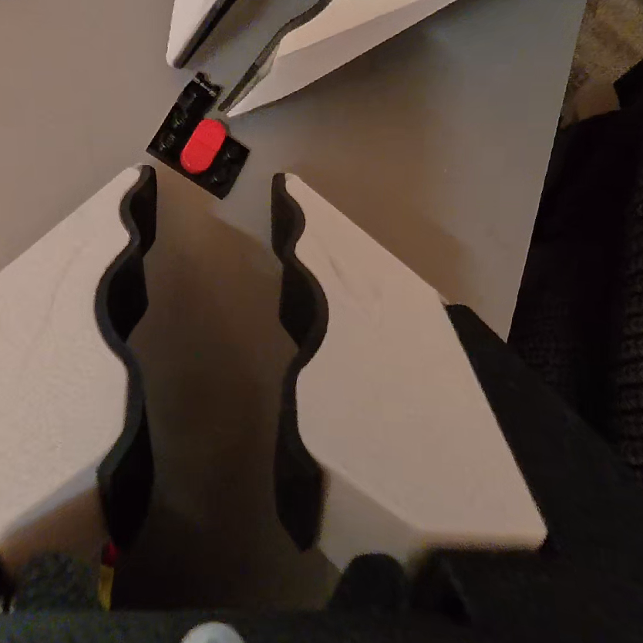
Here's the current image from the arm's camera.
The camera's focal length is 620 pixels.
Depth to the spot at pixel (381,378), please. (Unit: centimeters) ~8.6 cm
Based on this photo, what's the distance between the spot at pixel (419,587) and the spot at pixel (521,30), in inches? ~8.6 in
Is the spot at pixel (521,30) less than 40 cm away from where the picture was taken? yes
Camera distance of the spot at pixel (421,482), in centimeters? ~7.5 cm
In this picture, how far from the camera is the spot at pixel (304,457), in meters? ~0.075 m
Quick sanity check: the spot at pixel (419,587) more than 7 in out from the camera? no
